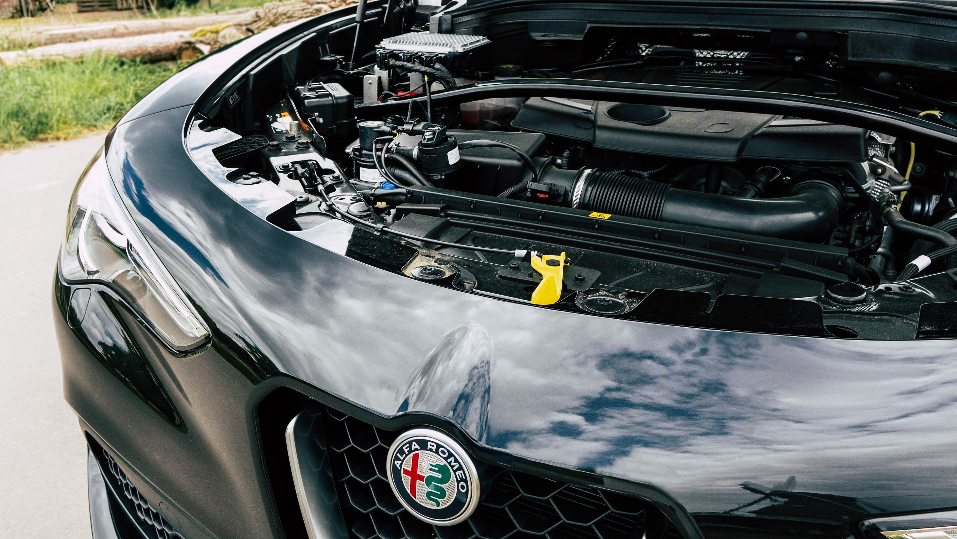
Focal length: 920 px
Relative to the camera, is the spot at pixel (621, 384) farther off than the clear headlight lens at (123, 260)?
nope
Relative to the camera, is the spot at pixel (476, 323) farther off than the air intake hose at (708, 208)?
nope
Relative to the camera, is the black cable at (411, 236) farther off than the spot at pixel (871, 451)?
yep
Report the depth value at the spot at pixel (381, 338). Use cm.
116.4 centimetres
